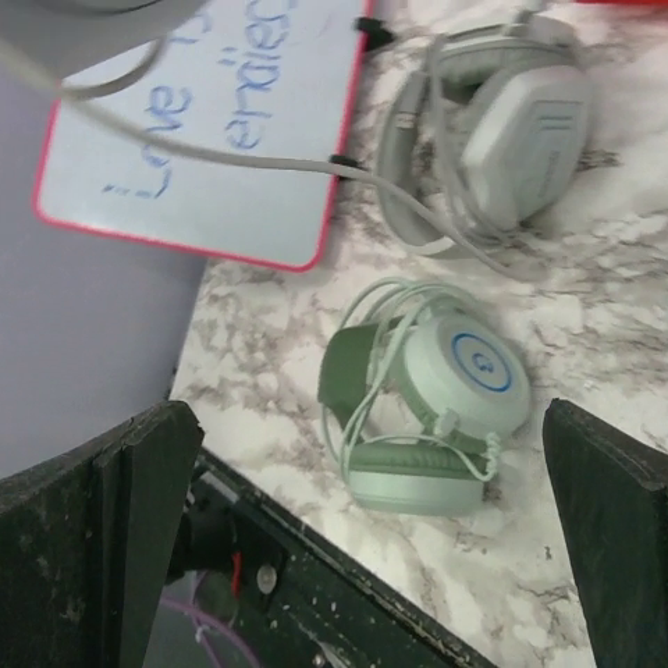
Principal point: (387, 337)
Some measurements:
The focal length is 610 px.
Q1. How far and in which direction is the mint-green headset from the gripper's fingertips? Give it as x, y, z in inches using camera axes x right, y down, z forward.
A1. (1.1, -0.4, 10.1)

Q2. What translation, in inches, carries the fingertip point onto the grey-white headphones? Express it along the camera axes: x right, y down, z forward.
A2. (3.3, -7.9, 10.2)

